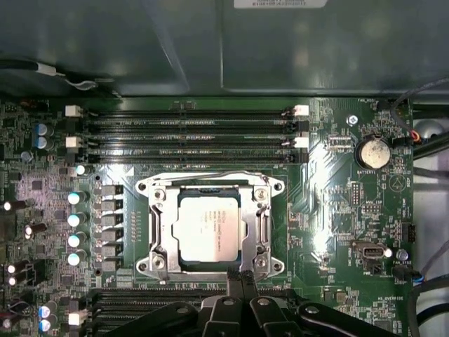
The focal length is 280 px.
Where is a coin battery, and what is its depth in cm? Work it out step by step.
Location: (372, 152)
Opposite edges: (360, 166), (385, 141)
Span in pixels = √((385 - 360)² + (166 - 141)²) = 35 px
True span ≈ 2.3 cm
Distance = focal length · true span / span in pixels = 280 · 2.3 / 35 = 18.4 cm
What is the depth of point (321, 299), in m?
0.194
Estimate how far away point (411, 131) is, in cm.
17.4
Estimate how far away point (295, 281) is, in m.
0.193
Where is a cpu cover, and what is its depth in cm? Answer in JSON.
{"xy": [160, 225], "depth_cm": 18.9}
